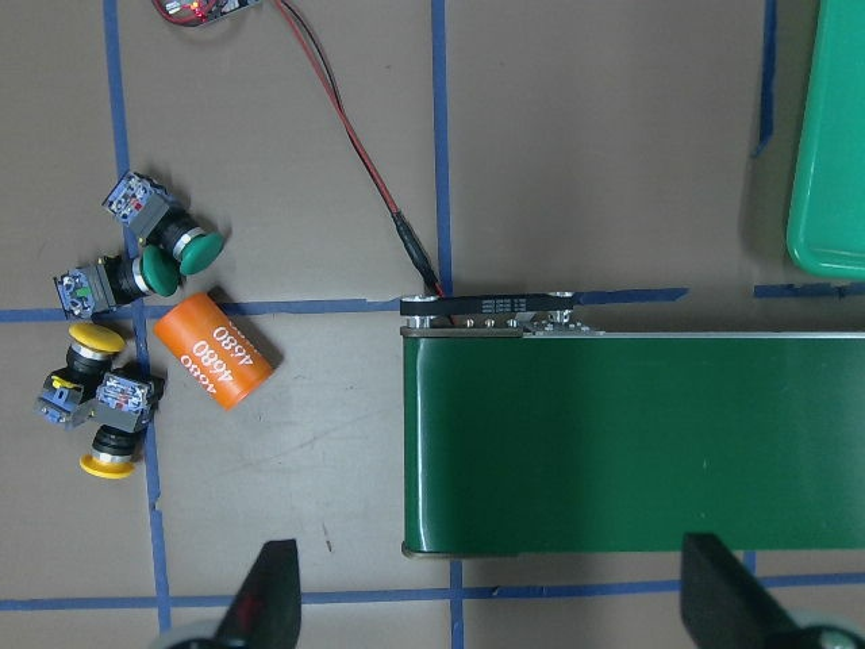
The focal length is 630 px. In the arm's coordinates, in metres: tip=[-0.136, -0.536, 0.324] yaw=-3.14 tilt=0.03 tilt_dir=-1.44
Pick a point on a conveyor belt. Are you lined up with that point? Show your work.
Conveyor belt: pixel (634, 438)
Spot straight below the gripper: (456, 381)
Error right in the picture ≈ 0.121 m
Error up in the picture ≈ -0.040 m
Picture right, in the arm's axes = (cos(yaw), sin(yaw)) = (cos(-3.14), sin(-3.14)) = (-1.000, -0.002)
Picture up, in the arm's axes = (-sin(yaw), cos(yaw)) = (0.002, -1.000)
Move = error right × picture right + error up × picture up = 0.121 × (-1.000, -0.002) + (-0.040) × (0.002, -1.000) = (-0.121, 0.040) m
Target = tip + move = (-0.136, -0.536) + (-0.121, 0.040) = (-0.257, -0.496) m
Distance to move = √((-0.121)² + 0.040²) = 0.127 m
Lined up (within 0.02 m)? 0.127 ≥ 0.02, so no
